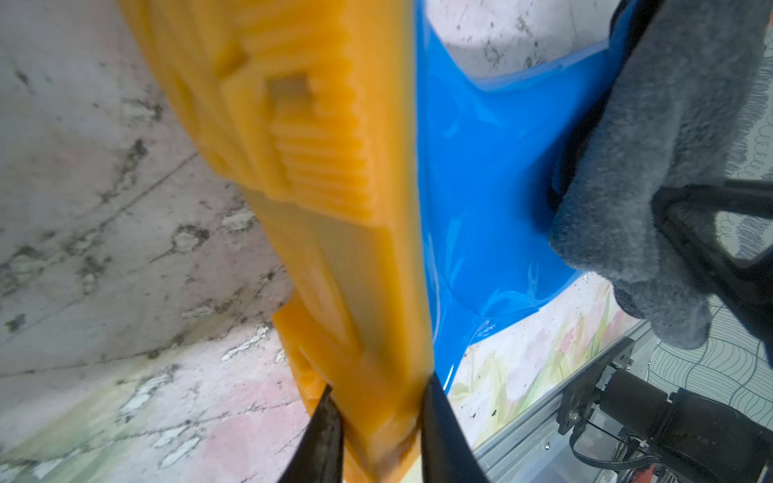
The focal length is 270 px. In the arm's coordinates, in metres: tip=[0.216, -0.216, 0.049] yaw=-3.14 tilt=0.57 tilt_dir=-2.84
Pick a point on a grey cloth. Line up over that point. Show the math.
Grey cloth: pixel (664, 135)
Going straight down, the gripper lands at: (337, 327)
Error right in the picture ≈ 0.110 m
Error up in the picture ≈ 0.080 m
Picture right, in the arm's axes = (cos(yaw), sin(yaw)) = (cos(-3.14), sin(-3.14)) = (-1.000, -0.002)
Picture up, in the arm's axes = (-sin(yaw), cos(yaw)) = (0.002, -1.000)
Move = error right × picture right + error up × picture up = 0.110 × (-1.000, -0.002) + 0.080 × (0.002, -1.000) = (-0.110, -0.080) m
New position = tip + move = (0.216, -0.216) + (-0.110, -0.080) = (0.106, -0.296) m
Distance to move = √((-0.110)² + (-0.080)²) = 0.136 m
Lined up to begin with (within 0.02 m)? 0.136 ≥ 0.02, so no
